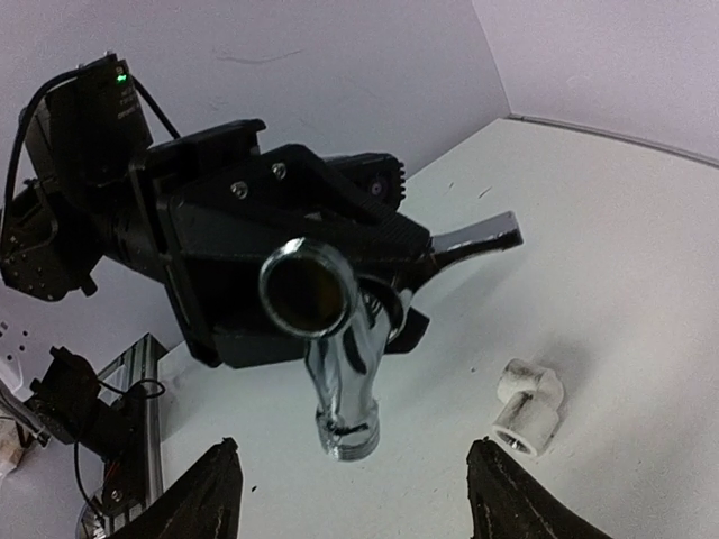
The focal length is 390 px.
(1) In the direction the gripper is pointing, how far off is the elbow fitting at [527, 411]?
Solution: About 9.1 centimetres.
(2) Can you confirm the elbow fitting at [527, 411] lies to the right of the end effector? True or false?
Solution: True
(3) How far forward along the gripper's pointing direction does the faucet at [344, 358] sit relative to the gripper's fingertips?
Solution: About 0.6 centimetres along the axis.
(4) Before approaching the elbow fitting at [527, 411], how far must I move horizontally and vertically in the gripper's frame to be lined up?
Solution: Move the gripper 10.8 centimetres to the right and 8.7 centimetres down.
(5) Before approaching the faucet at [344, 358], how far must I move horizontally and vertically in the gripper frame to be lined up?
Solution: The alignment correction needed for the faucet at [344, 358] in gripper coordinates is 0.4 centimetres to the left and 3.2 centimetres up.
